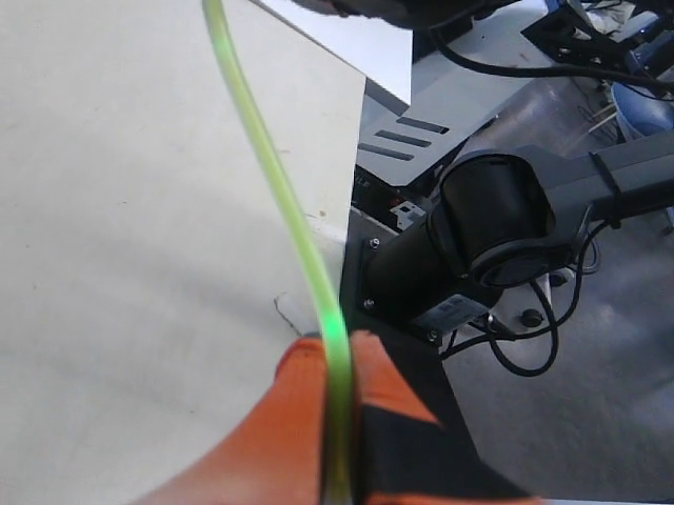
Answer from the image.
What's the range from the camera to point column 187, row 485, in metres? Digits only. -> 0.061
camera to point column 194, row 270 longer than camera to point column 85, row 308? -> yes
Work out whether point column 481, row 190 or point column 340, row 127 is the more distant one. -> point column 340, row 127
